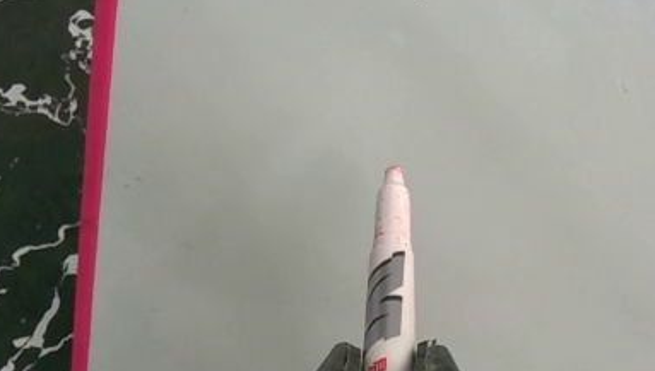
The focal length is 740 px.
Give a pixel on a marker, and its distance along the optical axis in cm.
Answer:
(392, 250), 15.8 cm

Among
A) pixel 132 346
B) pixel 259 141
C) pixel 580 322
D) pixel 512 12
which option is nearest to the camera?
pixel 512 12

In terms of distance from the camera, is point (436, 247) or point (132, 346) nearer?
point (436, 247)

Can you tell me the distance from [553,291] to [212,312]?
124 mm

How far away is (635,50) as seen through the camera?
8.61 inches

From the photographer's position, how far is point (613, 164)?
0.23 m

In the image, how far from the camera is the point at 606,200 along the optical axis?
24.1 cm

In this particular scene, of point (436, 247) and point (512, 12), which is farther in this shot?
point (436, 247)

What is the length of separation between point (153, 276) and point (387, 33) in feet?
0.39

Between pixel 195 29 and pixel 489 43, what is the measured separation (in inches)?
3.38

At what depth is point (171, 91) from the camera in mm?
237

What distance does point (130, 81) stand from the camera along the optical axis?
237 millimetres

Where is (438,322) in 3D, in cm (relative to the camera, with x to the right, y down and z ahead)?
(4.1, 5.0, 26.8)

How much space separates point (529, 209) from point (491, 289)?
34mm

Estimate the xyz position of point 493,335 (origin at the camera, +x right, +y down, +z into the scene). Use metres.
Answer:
(0.062, 0.056, 0.269)

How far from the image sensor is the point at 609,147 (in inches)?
9.16

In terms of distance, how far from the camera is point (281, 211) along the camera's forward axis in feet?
0.83

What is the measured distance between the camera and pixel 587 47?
21.9 cm
